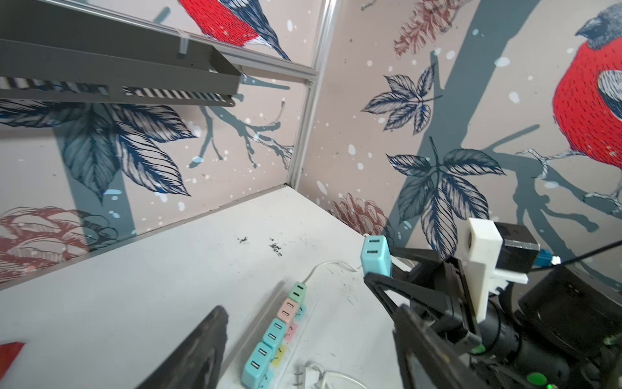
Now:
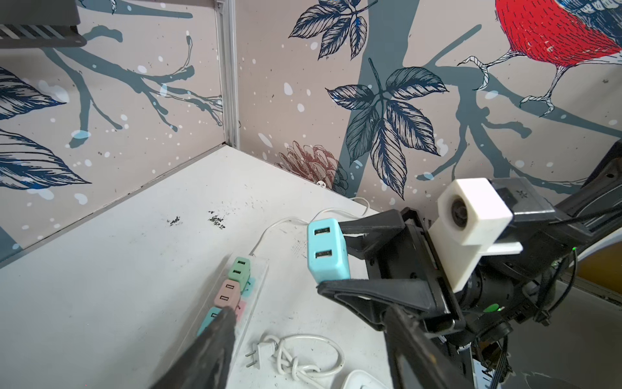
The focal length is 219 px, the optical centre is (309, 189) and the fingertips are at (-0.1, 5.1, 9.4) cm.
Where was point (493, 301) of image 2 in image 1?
[539, 370]
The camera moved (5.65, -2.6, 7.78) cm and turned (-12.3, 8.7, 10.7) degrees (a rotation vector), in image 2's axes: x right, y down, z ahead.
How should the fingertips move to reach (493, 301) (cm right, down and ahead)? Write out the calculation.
Same point in image 1: (539, 370)
Lens distortion: small, but non-square pixels can throw off triangulation
Depth ≈ 21.1 cm
Right of the camera ≈ 17.8 cm
Down from the camera ≈ 10.2 cm
Offset = (right, down, depth) - fingertips = (17.8, 10.2, 21.1) - (-0.1, 5.1, 9.4) = (17.9, 5.1, 11.7) cm
Between the fingers? no
